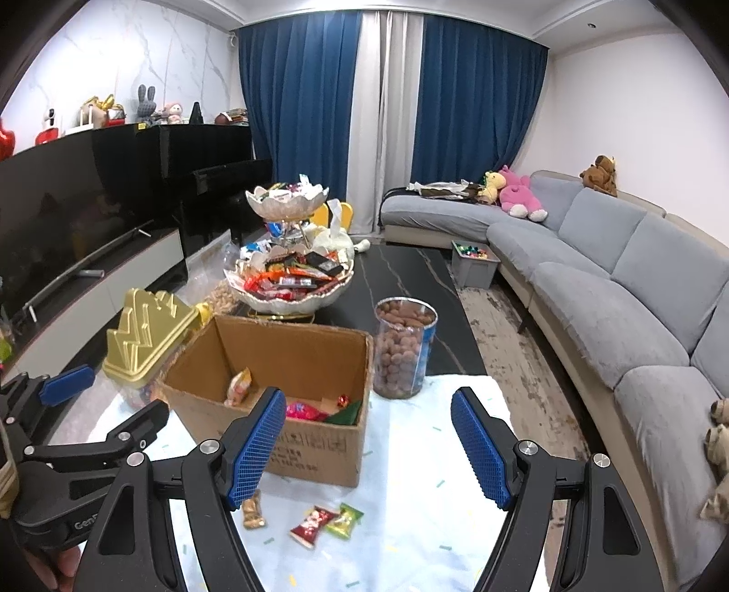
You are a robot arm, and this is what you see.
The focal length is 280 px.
Input: What's the z-distance of the spot at (383, 77) from the camera, in millimeters?
Output: 1849 millimetres
Input: Let me check the distance from the green-wrapped candy at (344, 519) to the spot at (383, 77). Use millimeters.
Output: 2844 millimetres
Input: Out of the green-wrapped candy at (344, 519) and the spot at (359, 485), which one is the farther away?
Output: the spot at (359, 485)
Input: Report the point-to-point distance between the spot at (359, 485) and the spot at (377, 543). Use millimeters.
Output: 87 millimetres
Input: What's the depth of the spot at (377, 543) in this frame, in millimeters?
Output: 248 millimetres
